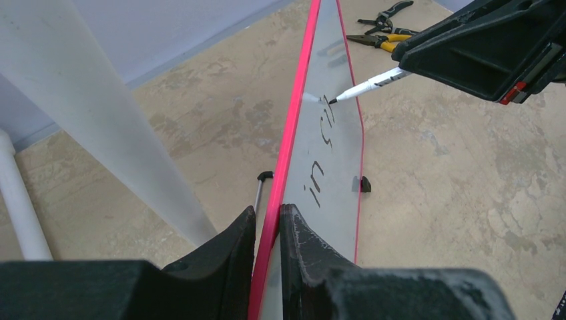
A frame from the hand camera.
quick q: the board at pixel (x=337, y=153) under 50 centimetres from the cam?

Yes.

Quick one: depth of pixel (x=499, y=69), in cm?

21.0 centimetres.

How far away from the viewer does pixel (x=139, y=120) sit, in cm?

11.1 centimetres.

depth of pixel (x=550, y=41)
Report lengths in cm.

19.4 centimetres.

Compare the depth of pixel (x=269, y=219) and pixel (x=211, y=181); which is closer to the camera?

Pixel (x=269, y=219).

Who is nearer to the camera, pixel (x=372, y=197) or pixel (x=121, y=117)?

Pixel (x=121, y=117).

